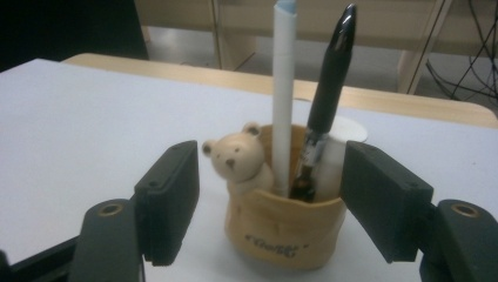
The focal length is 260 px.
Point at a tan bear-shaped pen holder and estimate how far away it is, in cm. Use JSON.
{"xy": [281, 221], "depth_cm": 14.0}
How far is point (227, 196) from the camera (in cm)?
23.2
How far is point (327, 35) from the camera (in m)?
1.437
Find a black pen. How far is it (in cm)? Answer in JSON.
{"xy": [329, 93], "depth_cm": 11.6}
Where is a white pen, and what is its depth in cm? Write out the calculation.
Pixel: (283, 100)
Edge pixels: (272, 98), (291, 98)
Apparent span = 291 - 272 = 19 px
Physical span: about 1.1 cm
Distance from the camera = focal length * physical span / apparent span = 260 * 1.1 / 19 = 15.1 cm
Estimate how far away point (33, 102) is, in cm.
38.7
